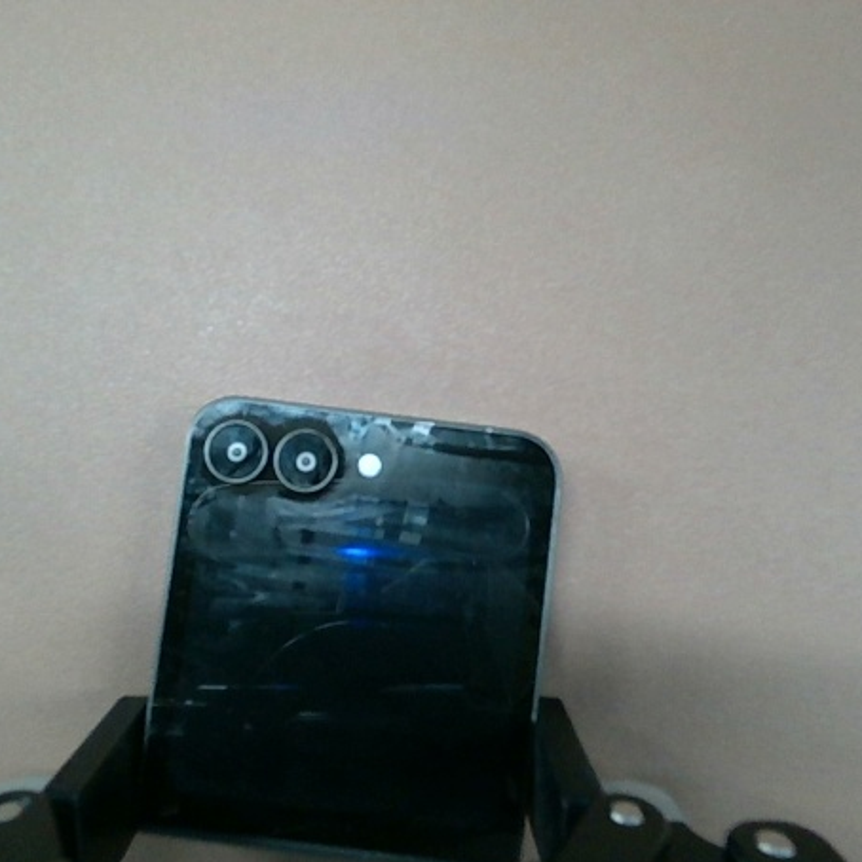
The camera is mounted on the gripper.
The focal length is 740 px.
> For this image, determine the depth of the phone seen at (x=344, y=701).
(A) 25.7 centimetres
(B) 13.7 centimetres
(B) 13.7 centimetres
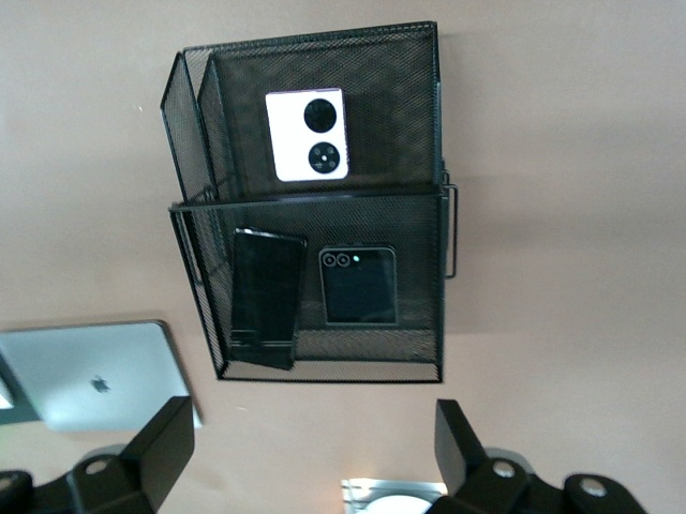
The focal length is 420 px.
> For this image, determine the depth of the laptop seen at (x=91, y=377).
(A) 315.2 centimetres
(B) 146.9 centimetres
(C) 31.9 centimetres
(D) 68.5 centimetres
(D) 68.5 centimetres
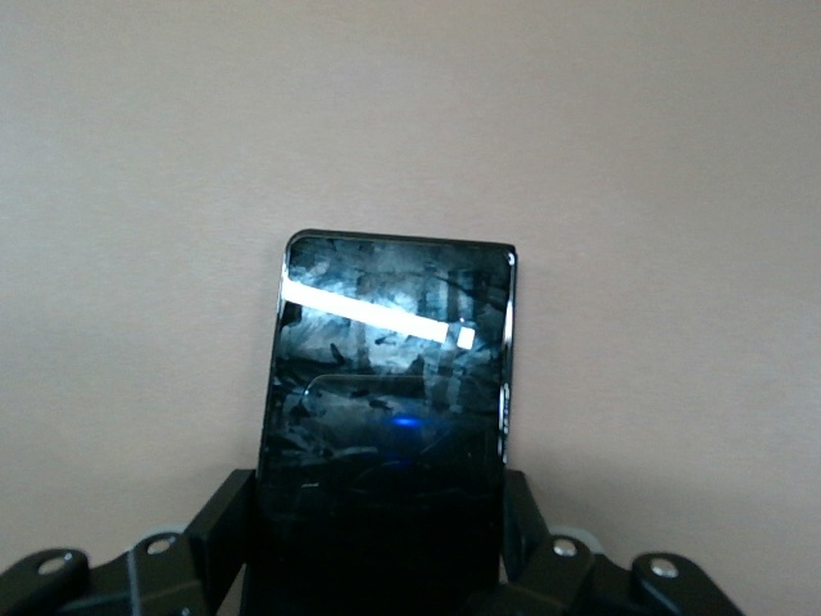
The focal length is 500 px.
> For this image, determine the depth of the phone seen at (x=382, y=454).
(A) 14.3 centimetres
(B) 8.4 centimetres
(A) 14.3 centimetres
